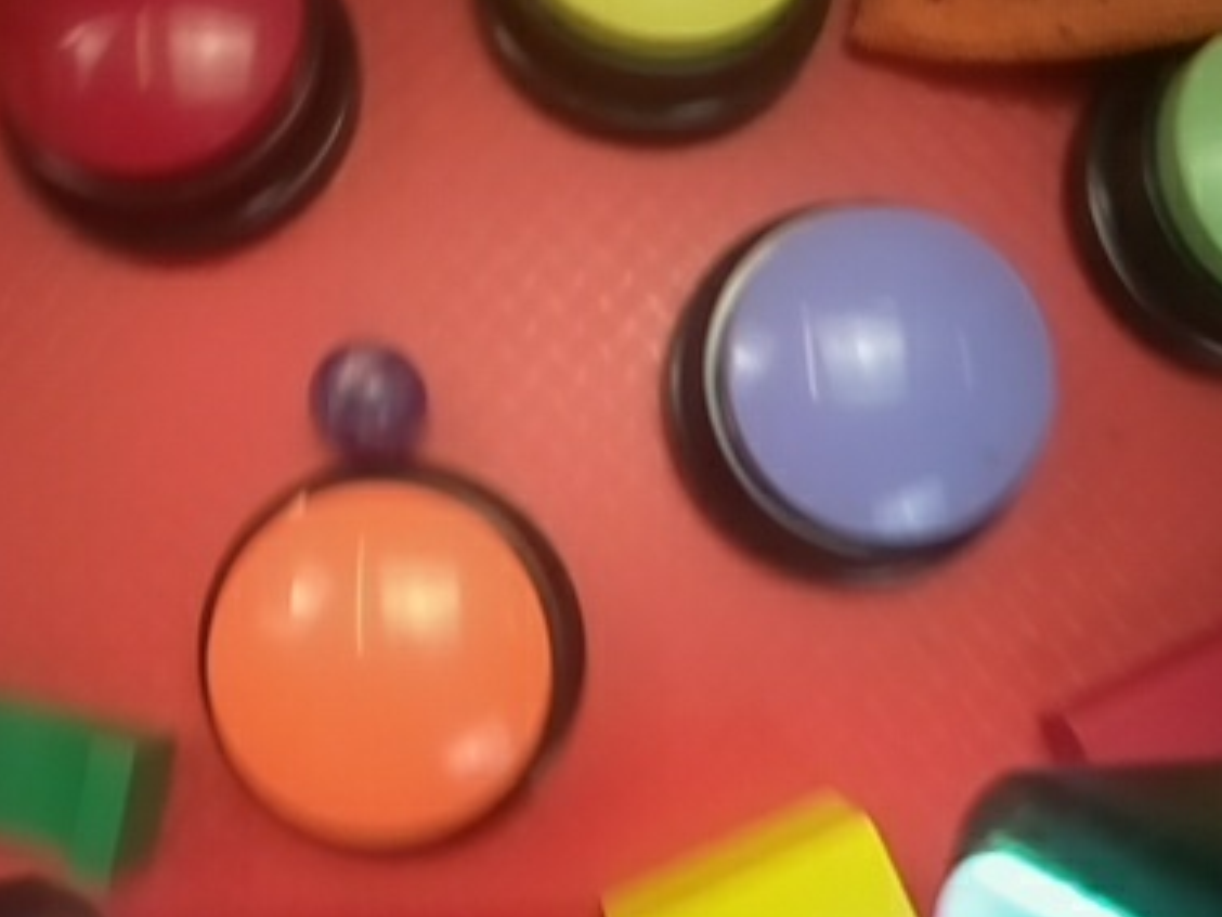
If we want the purple ball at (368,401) and the purple button at (875,375) less likely to touch, which way should the purple button at (875,375) be nudged sideways in the picture, right or left?
Answer: Right.
If the robot must push one through a tight opening, which is the safer choice, the purple ball or the purple button at (875,375)?
Answer: The purple ball.
Along a one-metre shelf, which could you line up more of, end to end: the purple ball or the purple button at (875,375)?
Answer: The purple ball.
In 'from the camera, the purple ball is on the ___ of the purple button at (875,375)', which option is incorrect, right or left?
Answer: Right.
A puck slides from the orange button at (378,658) horizontally toward the right border of the image. Will it go over the image's central vertical line?
Answer: Yes.
After applying np.flipud to the image, which would appear higher, the purple ball or the orange button at (378,658)?
Answer: The orange button.
